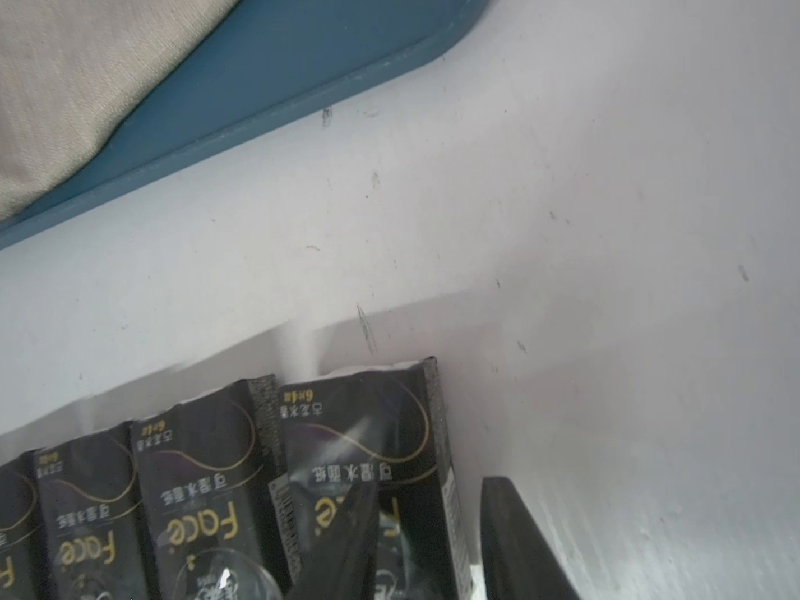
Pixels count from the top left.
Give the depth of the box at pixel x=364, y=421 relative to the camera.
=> ~101 millimetres.
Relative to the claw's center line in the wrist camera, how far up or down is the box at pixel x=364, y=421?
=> Up: 10 millimetres.
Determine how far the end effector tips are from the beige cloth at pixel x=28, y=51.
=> ~224 millimetres.
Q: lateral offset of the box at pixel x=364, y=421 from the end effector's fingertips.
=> Left: 13 millimetres.
